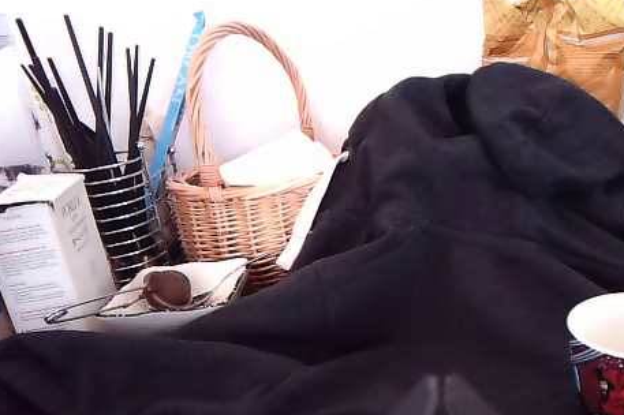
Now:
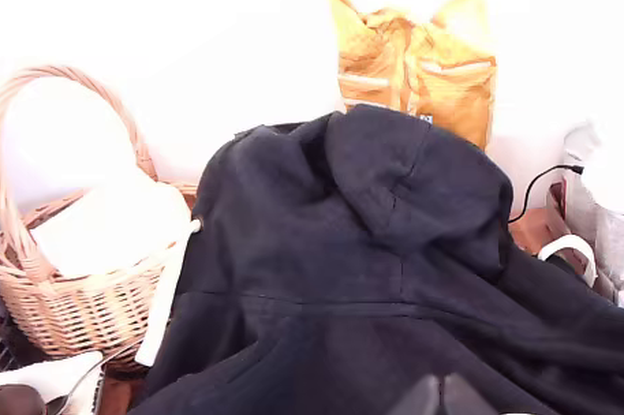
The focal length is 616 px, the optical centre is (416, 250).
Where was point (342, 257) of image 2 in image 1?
[470, 183]
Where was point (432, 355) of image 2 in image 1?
[549, 281]
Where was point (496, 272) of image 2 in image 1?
[622, 229]
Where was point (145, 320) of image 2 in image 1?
[289, 234]
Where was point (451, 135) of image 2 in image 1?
[584, 93]
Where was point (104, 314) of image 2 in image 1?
[256, 224]
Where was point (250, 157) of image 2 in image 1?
[399, 92]
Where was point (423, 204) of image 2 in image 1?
[553, 148]
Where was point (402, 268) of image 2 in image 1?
[526, 205]
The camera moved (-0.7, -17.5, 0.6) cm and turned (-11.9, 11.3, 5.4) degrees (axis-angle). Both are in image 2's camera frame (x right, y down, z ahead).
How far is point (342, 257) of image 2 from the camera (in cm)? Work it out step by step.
Match in image 1: (470, 183)
Lens distortion: small
Without the rotation = (470, 183) rotated by (11.9, -11.3, -5.4) degrees = (334, 49)
Disparity in y = 49 − 257 = -208 px
Pixels from centre = 49 − 250 = -201 px
Depth = (focal length × move down − pixels from centre × move ahead) ÷ disparity = (616 × (-17.5) − (-201) × 0.6) ÷ (-208) = (-10780 − (-120.6)) ÷ (-208) = -10659.4 ÷ (-208) = 51.2 cm
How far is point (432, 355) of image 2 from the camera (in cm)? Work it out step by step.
Match in image 1: (549, 281)
Lens distortion: small
Without the rotation = (549, 281) rotated by (11.9, -11.3, -5.4) degrees = (422, 146)
Disparity in y = 146 − 355 = -209 px
Pixels from centre = 146 − 250 = -104 px
Depth = (focal length × move down − pixels from centre × move ahead) ÷ disparity = (616 × (-17.5) − (-104) × 0.6) ÷ (-209) = (-10780 − (-62.4)) ÷ (-209) = -10717.6 ÷ (-209) = 51.3 cm
